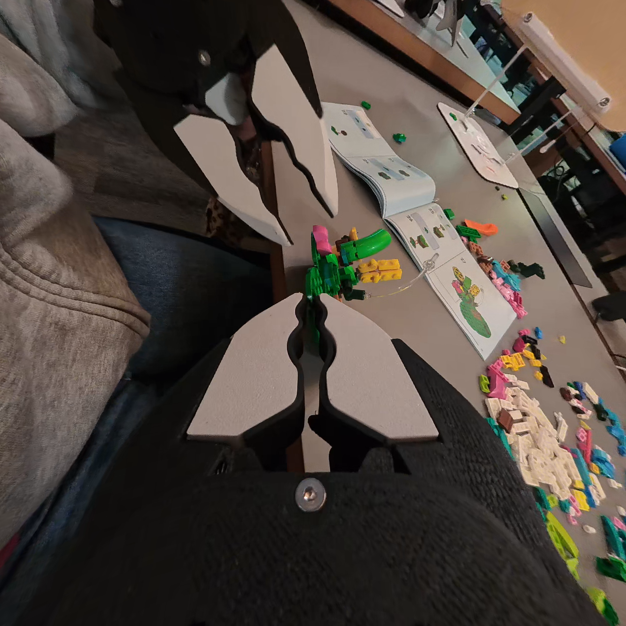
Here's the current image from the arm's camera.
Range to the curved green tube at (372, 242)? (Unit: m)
0.202
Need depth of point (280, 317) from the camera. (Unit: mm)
106
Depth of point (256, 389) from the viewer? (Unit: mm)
76
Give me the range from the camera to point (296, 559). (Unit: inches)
1.7
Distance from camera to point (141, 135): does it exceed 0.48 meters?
Yes
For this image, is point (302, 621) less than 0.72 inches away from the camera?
No
